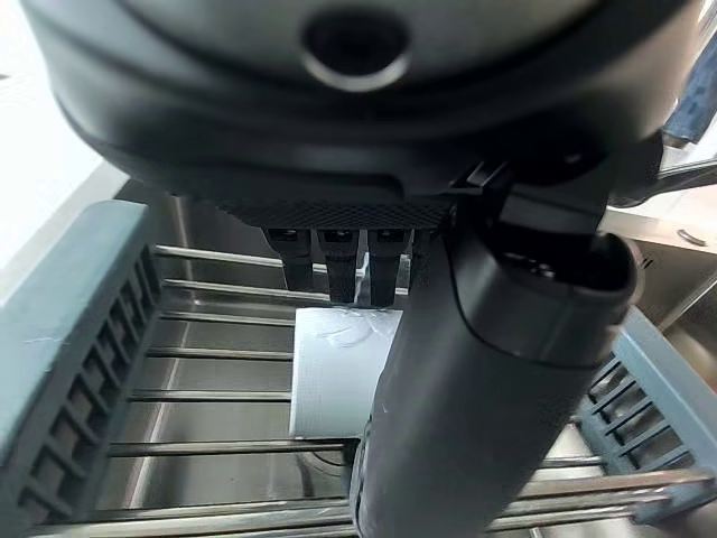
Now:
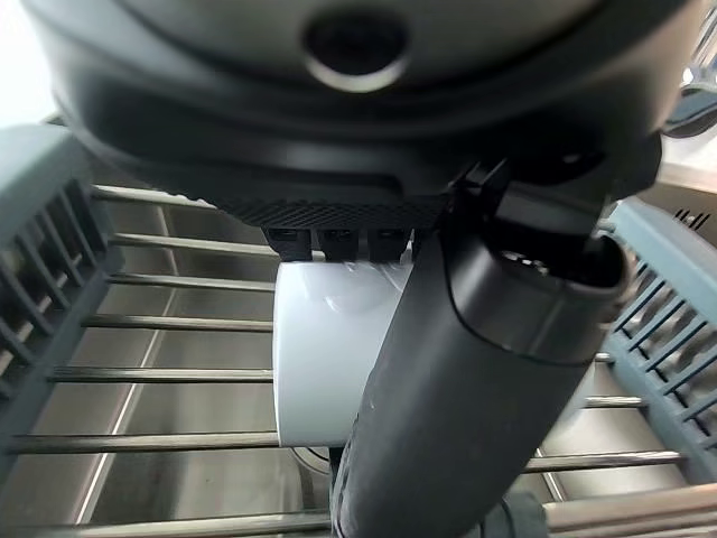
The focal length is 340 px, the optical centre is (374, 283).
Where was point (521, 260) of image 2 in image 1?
on the gripper
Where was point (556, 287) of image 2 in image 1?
on the gripper
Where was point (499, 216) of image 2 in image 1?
on the gripper
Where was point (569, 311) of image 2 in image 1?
on the gripper
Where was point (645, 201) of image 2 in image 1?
hidden
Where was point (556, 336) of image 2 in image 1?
on the gripper
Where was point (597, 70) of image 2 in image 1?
on the gripper
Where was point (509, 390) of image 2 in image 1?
on the gripper
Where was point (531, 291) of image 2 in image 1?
on the gripper
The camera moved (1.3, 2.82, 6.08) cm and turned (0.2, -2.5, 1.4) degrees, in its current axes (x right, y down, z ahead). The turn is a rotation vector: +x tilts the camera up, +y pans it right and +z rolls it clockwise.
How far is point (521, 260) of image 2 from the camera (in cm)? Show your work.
Same point in image 1: it moves with the camera, so can't triangulate
Depth by eye ≈ 6.8 cm
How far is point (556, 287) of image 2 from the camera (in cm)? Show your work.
Same point in image 1: it moves with the camera, so can't triangulate
Depth by eye ≈ 6.3 cm
